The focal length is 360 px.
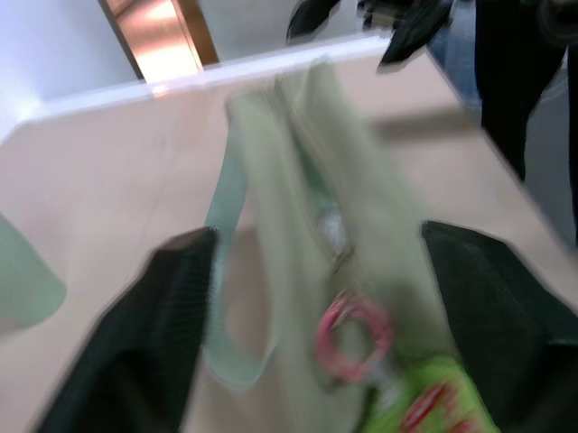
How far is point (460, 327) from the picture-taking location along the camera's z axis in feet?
0.259

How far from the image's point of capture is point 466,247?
0.257ft

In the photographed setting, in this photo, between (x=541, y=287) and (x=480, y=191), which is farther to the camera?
(x=480, y=191)

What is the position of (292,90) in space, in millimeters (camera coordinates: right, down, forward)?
(2, -79, 220)

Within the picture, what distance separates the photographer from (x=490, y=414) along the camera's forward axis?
0.230 ft

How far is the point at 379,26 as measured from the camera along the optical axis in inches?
10.63

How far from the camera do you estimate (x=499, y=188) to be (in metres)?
0.339

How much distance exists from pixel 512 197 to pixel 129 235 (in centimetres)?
39.0

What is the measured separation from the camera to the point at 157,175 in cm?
46.3

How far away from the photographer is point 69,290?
0.354 meters

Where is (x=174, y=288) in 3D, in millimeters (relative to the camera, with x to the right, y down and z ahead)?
(-22, 14, 69)

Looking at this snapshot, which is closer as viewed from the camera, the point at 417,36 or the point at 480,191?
the point at 417,36

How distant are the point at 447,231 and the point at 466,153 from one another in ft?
1.110

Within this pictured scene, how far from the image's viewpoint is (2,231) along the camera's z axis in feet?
0.991

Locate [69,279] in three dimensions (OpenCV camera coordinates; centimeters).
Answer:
(-22.7, 6.4, 36.5)

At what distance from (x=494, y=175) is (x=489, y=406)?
337 mm

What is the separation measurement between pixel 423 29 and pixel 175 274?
22.4 centimetres

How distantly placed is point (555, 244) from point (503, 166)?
4.08 inches

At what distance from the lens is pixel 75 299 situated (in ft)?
1.127

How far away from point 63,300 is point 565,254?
0.448 meters

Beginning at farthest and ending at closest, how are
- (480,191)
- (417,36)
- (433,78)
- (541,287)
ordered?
(433,78)
(480,191)
(417,36)
(541,287)

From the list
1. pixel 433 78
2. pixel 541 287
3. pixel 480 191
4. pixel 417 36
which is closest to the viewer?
pixel 541 287

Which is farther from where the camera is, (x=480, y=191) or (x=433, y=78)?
(x=433, y=78)
